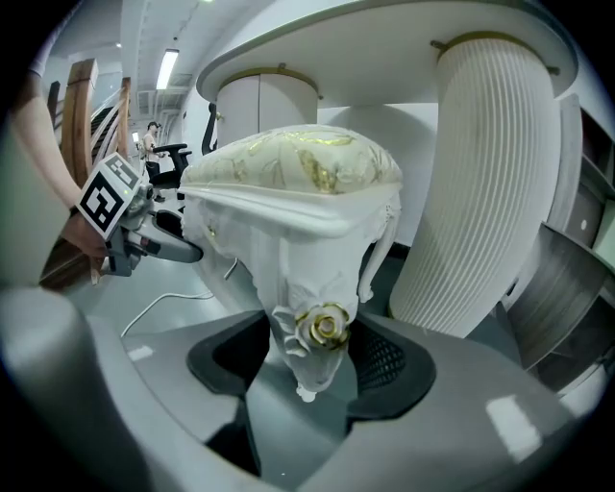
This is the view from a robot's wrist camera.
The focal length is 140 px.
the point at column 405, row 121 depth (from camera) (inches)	18.0
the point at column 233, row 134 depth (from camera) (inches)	14.0
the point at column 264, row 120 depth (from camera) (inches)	13.4
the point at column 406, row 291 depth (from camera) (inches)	13.9
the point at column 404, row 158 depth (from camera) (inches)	21.0
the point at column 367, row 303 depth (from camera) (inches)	18.6
